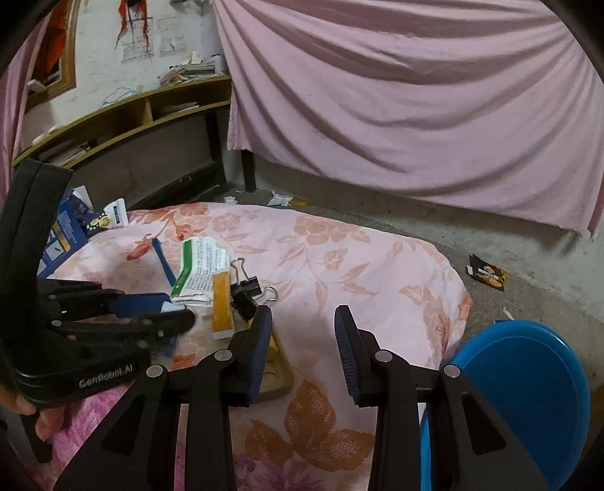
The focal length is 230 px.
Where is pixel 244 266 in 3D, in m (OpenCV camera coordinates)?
(-0.050, 0.013, 0.206)

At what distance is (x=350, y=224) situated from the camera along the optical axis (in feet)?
0.74

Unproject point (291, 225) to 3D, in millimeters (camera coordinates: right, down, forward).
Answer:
(-8, -27, 232)

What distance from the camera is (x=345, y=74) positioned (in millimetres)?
685

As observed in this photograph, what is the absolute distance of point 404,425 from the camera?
1.79 inches

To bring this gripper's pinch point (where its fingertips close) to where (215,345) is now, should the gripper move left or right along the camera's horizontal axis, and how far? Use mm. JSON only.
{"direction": "left", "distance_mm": 60}

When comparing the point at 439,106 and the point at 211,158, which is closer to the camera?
the point at 439,106

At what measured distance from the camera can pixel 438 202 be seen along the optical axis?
0.77 m

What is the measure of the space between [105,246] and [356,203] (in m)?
1.04

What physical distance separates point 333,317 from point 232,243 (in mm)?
126

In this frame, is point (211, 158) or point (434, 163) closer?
point (434, 163)

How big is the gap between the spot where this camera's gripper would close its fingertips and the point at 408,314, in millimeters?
78

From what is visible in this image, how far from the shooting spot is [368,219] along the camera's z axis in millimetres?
1094

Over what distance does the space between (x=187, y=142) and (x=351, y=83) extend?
38.96 inches

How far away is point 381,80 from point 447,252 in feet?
2.55

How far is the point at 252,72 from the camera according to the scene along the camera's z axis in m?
0.79

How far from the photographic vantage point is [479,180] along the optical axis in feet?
2.03

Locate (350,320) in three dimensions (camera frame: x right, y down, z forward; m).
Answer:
(0.024, 0.032, 0.104)

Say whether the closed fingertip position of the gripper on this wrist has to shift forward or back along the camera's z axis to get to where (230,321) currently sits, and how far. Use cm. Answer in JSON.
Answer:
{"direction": "forward", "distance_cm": 2.4}

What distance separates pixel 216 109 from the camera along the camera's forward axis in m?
0.92

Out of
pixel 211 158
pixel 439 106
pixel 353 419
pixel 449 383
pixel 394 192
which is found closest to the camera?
pixel 449 383

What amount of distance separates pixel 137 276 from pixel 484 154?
0.96 metres

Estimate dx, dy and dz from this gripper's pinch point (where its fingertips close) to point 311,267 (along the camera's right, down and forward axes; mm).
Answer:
(9, -24, 65)

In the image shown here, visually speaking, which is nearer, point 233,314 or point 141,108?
point 233,314

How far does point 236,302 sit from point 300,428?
100mm

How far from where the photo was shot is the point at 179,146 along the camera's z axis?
113.0 cm

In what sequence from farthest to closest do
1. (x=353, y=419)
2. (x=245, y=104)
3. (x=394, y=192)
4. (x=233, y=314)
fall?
(x=245, y=104) → (x=394, y=192) → (x=233, y=314) → (x=353, y=419)
